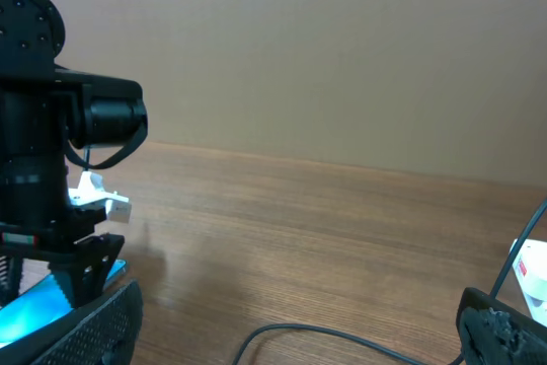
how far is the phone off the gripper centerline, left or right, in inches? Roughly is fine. 9 to the left
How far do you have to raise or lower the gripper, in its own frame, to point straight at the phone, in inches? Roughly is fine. 5 down
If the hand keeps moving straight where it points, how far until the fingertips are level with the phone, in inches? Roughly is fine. 5
